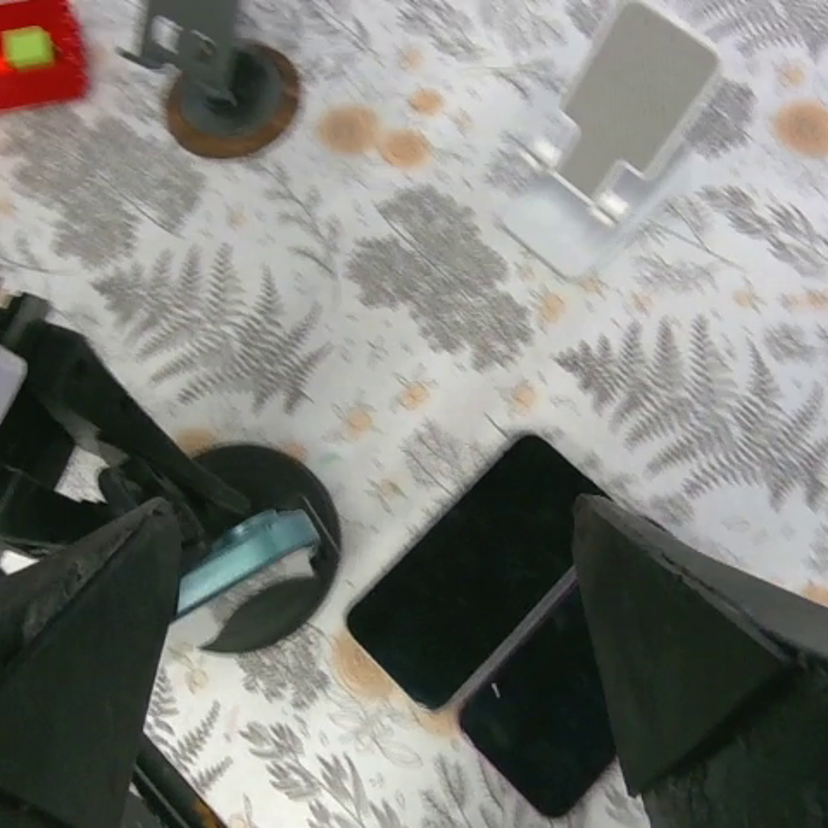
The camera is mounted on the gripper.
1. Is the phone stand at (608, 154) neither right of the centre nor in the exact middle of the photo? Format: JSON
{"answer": "no"}
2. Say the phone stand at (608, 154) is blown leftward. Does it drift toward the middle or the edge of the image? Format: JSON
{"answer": "the middle"}
